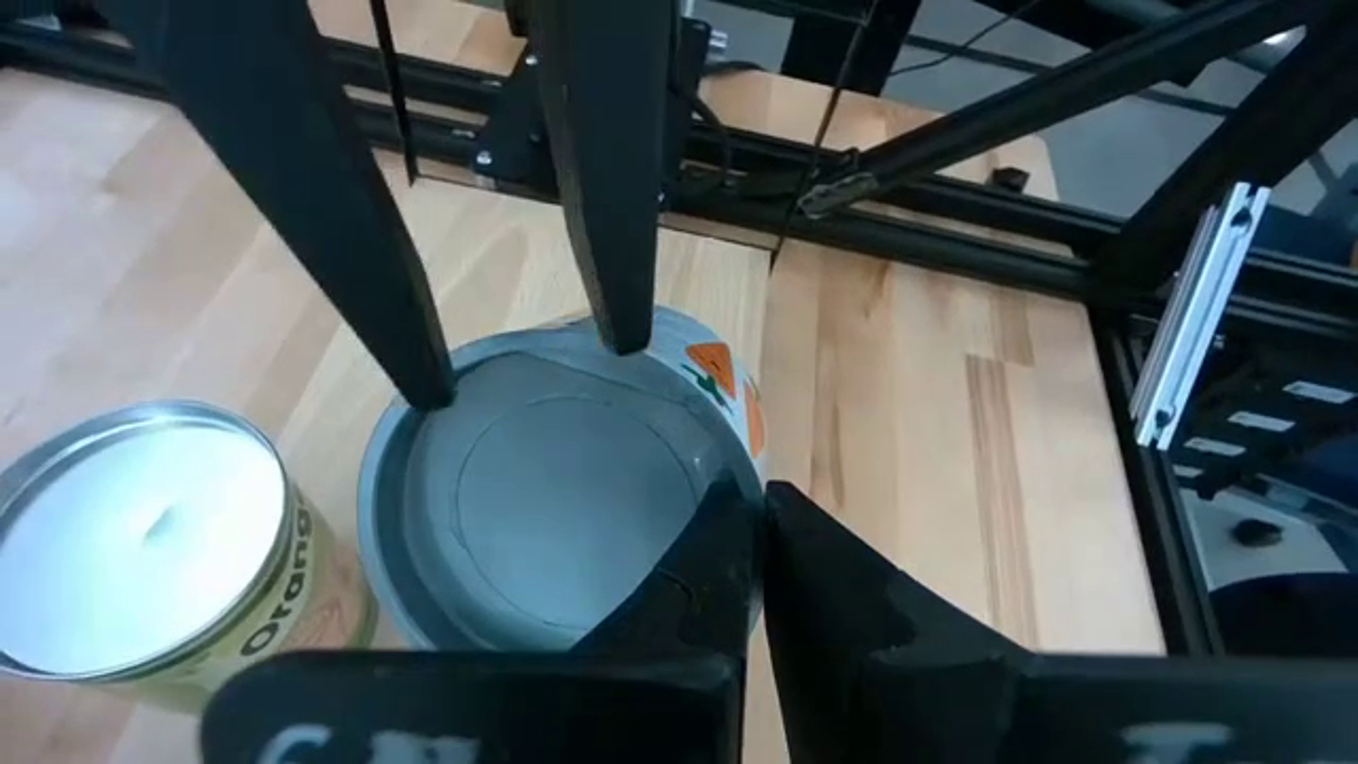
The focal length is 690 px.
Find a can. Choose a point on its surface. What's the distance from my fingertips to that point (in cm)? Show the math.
Where the fingertips would meet: pixel (749, 509), depth ≈ 11.0 cm
Can: pixel (181, 574), depth ≈ 16.3 cm
Ahead = object depth − fingertip depth = 16.3 − 11.0 = 5.3 cm
Right of the fingertips ≈ -13.1 cm
Down from the fingertips ≈ 2.5 cm
Total distance = √(ahead² + right² + down²) = √(5.3² + (-13.1)² + 2.5²) = 14.4 cm
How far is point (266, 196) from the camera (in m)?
0.064
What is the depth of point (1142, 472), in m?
0.395
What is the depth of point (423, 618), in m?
0.116
